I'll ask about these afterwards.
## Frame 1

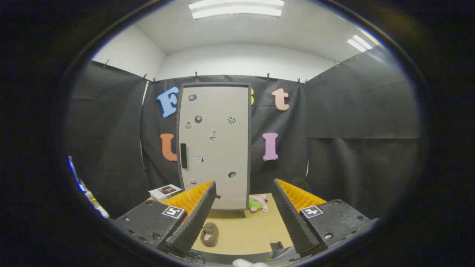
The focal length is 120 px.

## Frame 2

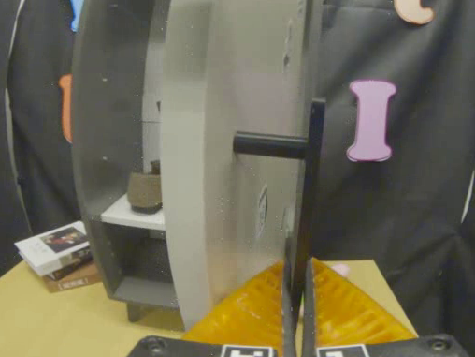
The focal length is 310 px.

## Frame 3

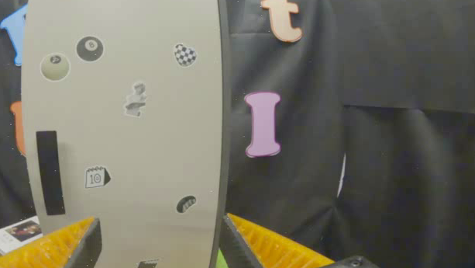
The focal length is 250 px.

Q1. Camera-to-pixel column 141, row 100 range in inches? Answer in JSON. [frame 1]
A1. {"result_in": 41.6}

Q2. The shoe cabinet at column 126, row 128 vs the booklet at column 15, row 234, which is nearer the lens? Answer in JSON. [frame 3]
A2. {"result": "shoe cabinet"}

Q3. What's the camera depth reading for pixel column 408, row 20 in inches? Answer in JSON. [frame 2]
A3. {"result_in": 31.5}

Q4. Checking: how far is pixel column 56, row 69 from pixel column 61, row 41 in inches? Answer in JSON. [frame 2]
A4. {"result_in": 5.0}

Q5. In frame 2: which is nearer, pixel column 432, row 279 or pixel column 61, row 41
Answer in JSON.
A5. {"result": "pixel column 61, row 41"}

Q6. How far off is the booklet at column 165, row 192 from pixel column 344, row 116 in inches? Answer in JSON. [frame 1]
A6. {"result_in": 69.5}

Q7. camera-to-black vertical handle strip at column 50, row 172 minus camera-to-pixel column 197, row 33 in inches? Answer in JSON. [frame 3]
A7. {"result_in": -6.0}

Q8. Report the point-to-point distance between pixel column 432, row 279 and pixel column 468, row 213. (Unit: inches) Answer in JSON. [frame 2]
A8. {"result_in": 14.3}

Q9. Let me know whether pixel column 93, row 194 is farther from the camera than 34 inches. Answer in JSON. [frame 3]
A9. {"result": false}

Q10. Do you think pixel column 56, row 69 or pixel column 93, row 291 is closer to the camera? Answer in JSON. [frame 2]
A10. {"result": "pixel column 93, row 291"}

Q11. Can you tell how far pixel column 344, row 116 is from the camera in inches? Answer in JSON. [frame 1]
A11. {"result_in": 31.7}

